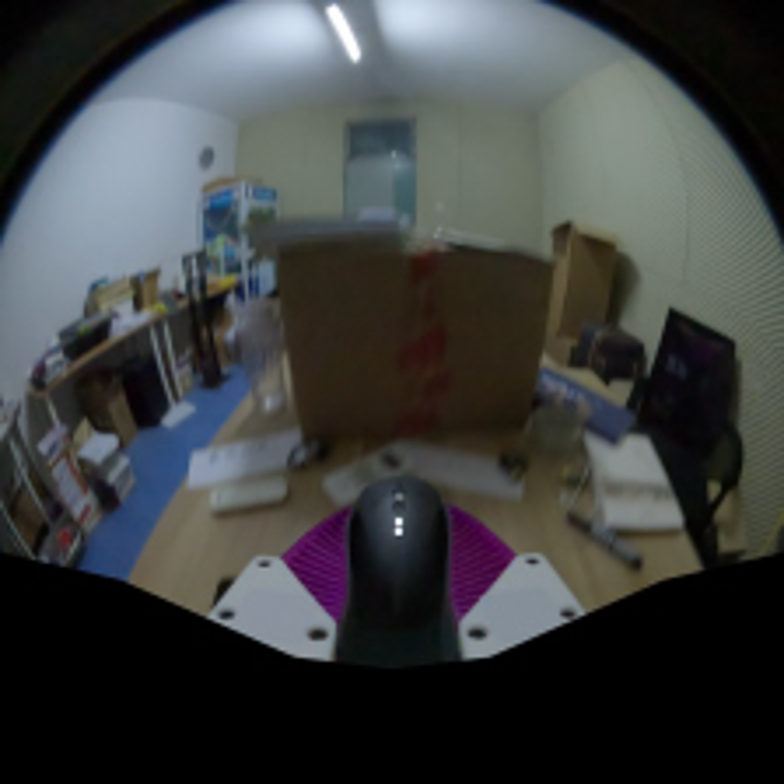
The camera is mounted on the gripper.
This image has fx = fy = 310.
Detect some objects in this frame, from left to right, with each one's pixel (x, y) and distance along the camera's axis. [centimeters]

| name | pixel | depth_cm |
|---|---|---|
| cardboard box | [145, 285] | 167.7 |
| white paper sheet | [218, 463] | 43.9 |
| clear plastic bottle | [260, 330] | 49.8 |
| cardboard box | [383, 341] | 42.5 |
| clear plastic cup | [558, 432] | 44.6 |
| cardboard box | [582, 257] | 157.8 |
| blue book | [607, 418] | 50.4 |
| black marker pen | [607, 537] | 28.2 |
| open notebook | [635, 491] | 33.6 |

